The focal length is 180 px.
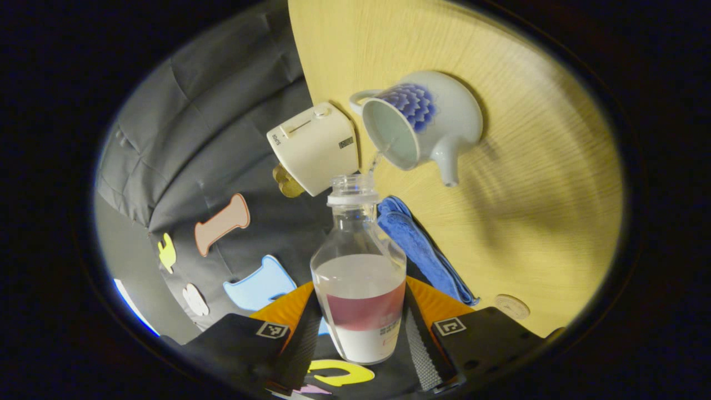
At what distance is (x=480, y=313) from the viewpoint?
0.200ft

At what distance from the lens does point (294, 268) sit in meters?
0.481

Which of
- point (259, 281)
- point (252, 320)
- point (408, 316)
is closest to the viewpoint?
point (252, 320)

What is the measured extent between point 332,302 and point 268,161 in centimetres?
60.0

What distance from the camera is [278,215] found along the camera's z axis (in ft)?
1.671

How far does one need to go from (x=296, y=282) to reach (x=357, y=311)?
1.541ft

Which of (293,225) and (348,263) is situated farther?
(293,225)

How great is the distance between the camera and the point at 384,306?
0.090 meters

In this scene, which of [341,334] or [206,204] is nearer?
[341,334]

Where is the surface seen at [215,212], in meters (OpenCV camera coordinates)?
(-0.546, 0.038, 0.533)

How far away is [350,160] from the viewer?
0.427 metres

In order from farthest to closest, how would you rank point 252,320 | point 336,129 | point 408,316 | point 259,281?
point 259,281 → point 336,129 → point 408,316 → point 252,320

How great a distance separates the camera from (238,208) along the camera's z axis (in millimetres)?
531

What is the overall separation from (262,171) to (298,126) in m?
0.326

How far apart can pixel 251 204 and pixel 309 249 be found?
267 millimetres

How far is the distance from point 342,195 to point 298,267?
468 mm

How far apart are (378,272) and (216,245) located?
0.692 metres

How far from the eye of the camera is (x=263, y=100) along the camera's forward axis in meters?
0.408

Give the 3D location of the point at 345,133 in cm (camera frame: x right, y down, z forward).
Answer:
(-2.1, -15.7, 32.0)

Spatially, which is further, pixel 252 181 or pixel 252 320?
pixel 252 181

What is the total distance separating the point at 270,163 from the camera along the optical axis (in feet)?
1.824

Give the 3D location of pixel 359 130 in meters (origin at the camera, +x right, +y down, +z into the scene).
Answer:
(0.006, -0.172, 0.340)

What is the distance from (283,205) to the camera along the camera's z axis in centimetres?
51.7
